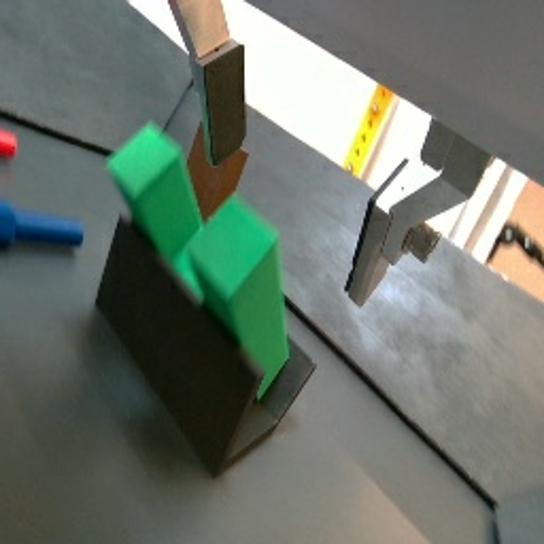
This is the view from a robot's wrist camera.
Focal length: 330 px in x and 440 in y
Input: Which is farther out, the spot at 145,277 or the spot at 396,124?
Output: The spot at 396,124 is deeper.
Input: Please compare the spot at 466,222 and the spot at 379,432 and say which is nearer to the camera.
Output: It looks like the spot at 379,432 is nearer.
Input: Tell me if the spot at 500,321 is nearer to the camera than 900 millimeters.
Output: yes
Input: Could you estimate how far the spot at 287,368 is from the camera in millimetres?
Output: Approximately 225 millimeters.
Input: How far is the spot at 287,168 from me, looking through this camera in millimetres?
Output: 512 millimeters or so.
